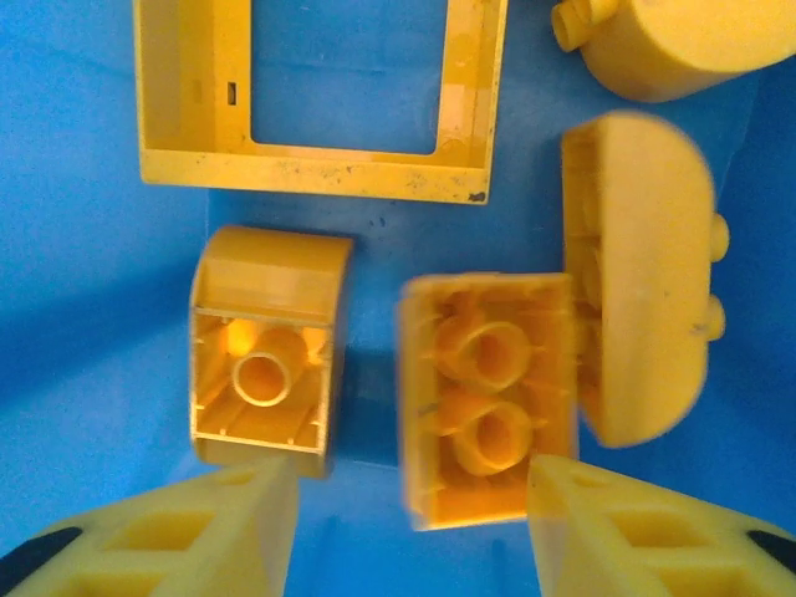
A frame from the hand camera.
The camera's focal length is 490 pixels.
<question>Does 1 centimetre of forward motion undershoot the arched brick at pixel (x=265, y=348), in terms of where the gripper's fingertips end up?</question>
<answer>yes</answer>
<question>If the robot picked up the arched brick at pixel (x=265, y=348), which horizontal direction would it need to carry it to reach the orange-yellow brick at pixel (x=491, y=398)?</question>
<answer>right</answer>
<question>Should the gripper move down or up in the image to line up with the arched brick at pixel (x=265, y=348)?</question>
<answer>up</answer>
